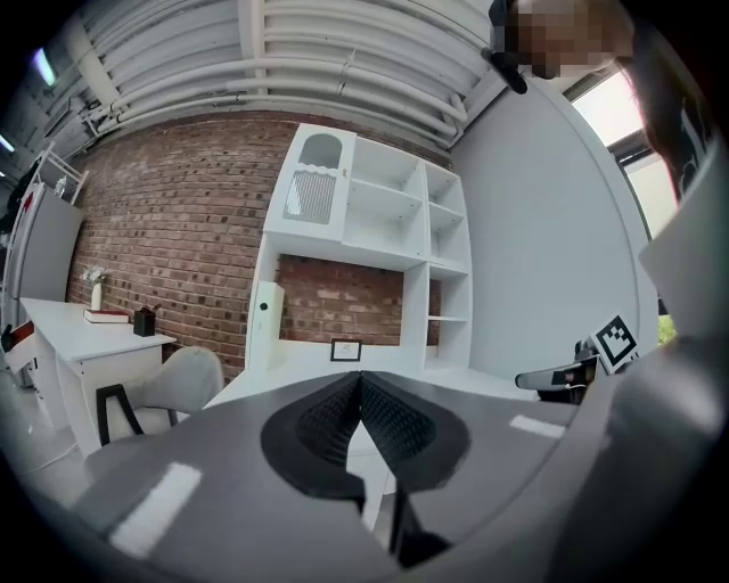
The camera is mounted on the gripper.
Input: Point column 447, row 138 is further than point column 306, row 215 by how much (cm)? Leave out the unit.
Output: 55.4
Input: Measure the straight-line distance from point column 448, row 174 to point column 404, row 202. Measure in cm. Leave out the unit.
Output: 44.9
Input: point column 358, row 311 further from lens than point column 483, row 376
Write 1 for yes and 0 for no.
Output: 1
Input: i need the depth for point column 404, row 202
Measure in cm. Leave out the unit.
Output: 83.4
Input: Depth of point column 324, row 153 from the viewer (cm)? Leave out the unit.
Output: 68.0
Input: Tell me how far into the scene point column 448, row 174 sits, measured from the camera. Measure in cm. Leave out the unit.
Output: 92.6
